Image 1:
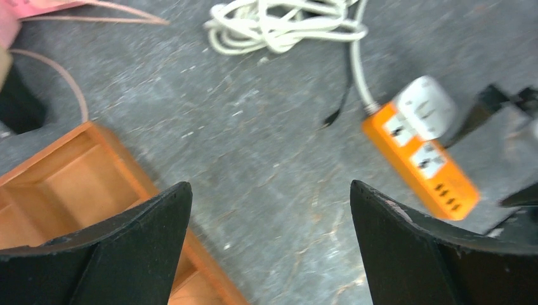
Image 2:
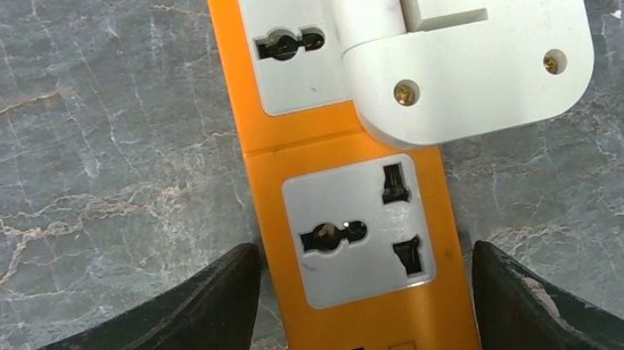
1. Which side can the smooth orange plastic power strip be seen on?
right
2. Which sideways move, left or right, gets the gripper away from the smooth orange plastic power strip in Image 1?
left
